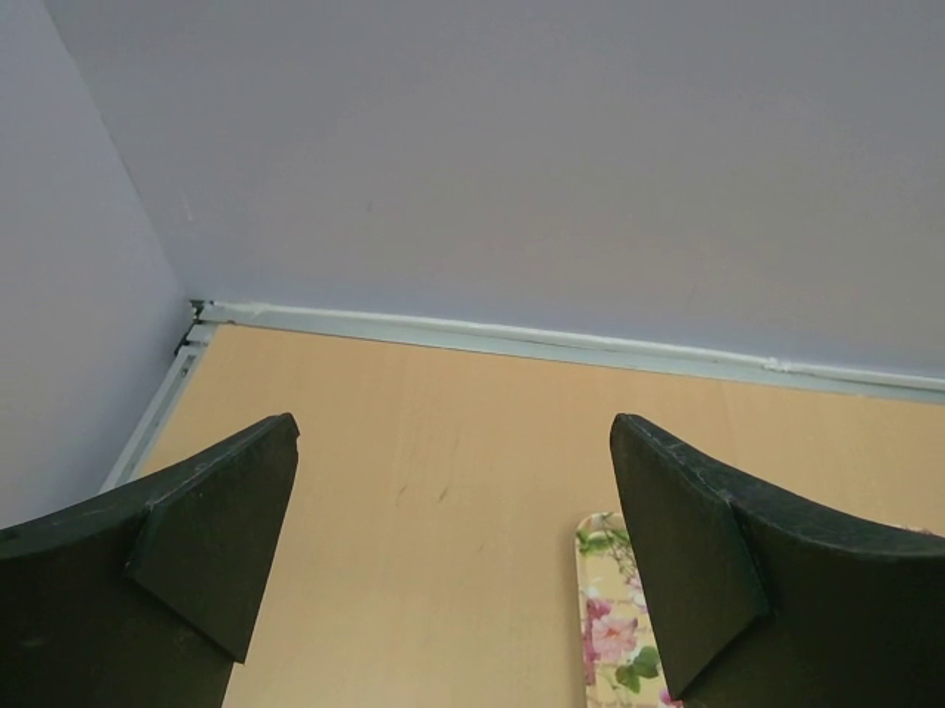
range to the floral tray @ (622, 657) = 39.8 centimeters
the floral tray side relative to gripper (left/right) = right
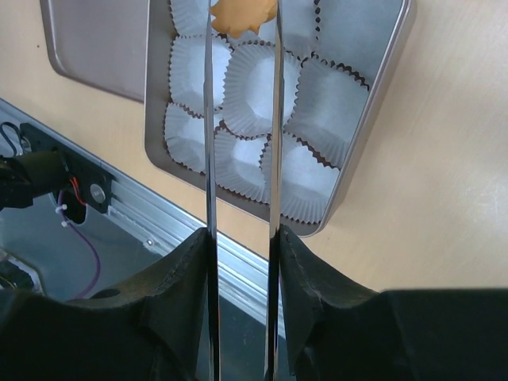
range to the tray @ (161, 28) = 25.5 centimeters
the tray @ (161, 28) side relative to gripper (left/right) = left
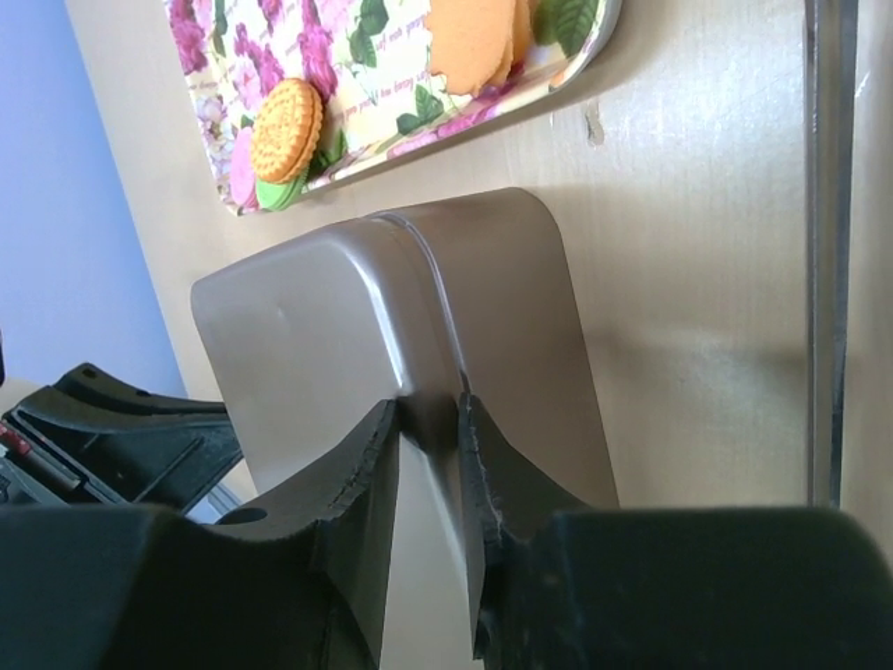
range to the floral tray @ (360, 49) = 21.9 centimeters
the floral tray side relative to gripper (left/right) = left
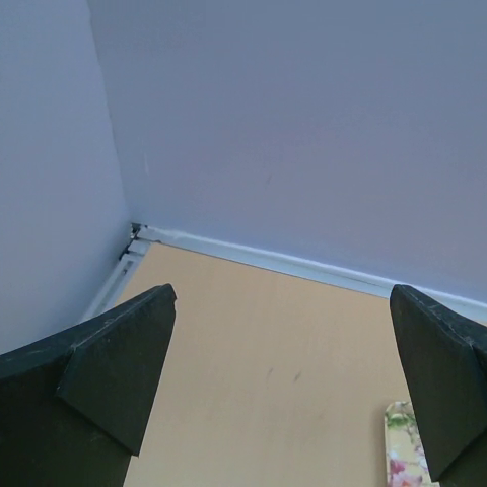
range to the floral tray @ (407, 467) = 43.1 centimeters
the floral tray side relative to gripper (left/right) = right
